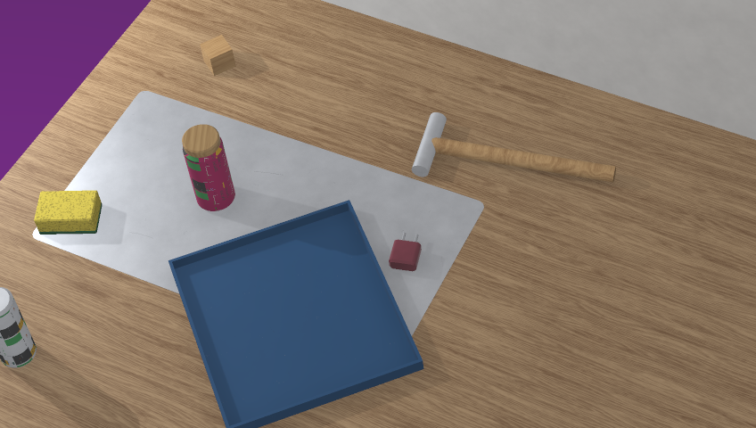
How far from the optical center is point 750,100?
2479 mm

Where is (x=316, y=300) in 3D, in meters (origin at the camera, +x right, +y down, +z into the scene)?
(-0.088, 0.126, 2.284)

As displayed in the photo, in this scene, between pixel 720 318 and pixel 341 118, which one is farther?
pixel 341 118

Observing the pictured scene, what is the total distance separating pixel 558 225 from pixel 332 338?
0.38 meters

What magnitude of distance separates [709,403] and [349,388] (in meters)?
0.49

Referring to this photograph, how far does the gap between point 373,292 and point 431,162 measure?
24.8 cm

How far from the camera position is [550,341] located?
7.257ft

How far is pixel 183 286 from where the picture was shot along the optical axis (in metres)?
2.32

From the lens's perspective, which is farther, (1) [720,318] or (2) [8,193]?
(2) [8,193]

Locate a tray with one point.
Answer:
[293,317]

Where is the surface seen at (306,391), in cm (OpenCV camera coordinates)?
(-10.0, 24.7, 219.1)

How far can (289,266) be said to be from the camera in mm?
2327

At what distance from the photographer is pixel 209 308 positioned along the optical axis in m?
2.29

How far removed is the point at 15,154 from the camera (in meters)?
3.70

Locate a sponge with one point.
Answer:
(68, 212)

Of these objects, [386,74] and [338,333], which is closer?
[338,333]

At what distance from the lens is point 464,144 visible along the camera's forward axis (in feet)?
7.92

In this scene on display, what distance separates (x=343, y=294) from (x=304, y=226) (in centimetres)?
14.3

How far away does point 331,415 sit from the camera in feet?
7.12
